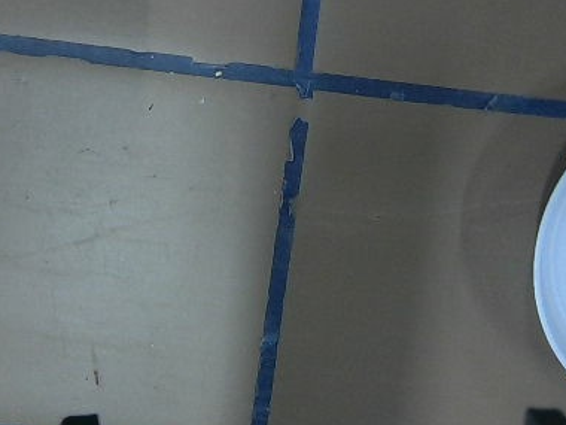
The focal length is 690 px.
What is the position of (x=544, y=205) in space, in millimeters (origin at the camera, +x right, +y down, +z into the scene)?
(151, -5, 405)

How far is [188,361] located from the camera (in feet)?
1.396

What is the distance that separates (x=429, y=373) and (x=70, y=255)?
0.749 ft

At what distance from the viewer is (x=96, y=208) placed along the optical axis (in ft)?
1.312

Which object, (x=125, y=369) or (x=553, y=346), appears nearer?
(x=553, y=346)

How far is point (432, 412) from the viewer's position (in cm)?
43.7

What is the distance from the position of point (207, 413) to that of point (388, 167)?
0.189 meters

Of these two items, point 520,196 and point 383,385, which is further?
point 383,385

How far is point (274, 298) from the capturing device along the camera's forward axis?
0.416 meters

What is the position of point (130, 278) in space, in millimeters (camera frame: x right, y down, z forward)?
(-91, 39, 411)

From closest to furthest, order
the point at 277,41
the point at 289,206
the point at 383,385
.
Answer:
the point at 277,41 → the point at 289,206 → the point at 383,385

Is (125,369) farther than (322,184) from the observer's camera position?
Yes

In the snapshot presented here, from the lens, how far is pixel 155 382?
429 millimetres

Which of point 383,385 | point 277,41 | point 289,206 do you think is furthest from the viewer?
point 383,385

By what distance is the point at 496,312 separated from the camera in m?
0.421

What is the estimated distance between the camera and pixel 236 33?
0.376 metres

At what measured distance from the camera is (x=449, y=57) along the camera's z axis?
38.2 cm

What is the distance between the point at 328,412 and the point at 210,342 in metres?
0.086

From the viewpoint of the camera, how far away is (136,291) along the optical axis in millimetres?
413

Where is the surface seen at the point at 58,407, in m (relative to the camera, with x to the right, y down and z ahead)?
(-0.140, 0.122, 0.432)

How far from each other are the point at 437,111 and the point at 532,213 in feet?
0.273

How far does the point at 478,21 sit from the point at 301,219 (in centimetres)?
14.8

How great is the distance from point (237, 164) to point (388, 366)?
0.154 meters
